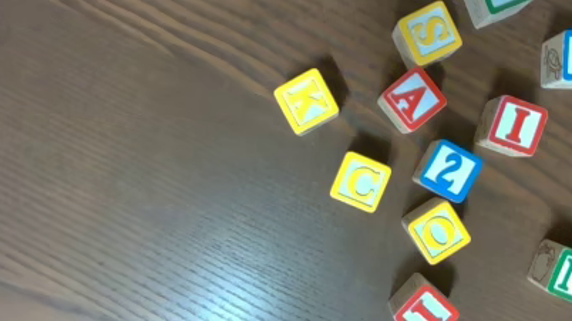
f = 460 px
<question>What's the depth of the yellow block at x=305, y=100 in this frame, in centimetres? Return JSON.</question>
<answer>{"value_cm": 27.5}</answer>
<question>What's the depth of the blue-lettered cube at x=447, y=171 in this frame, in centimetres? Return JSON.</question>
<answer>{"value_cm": 27.7}</answer>
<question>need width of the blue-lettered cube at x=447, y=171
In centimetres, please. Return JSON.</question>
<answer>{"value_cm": 3.3}</answer>
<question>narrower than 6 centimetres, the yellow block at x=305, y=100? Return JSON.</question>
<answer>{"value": true}</answer>
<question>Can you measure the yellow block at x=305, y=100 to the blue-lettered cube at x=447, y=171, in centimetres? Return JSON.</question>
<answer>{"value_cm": 9.5}</answer>
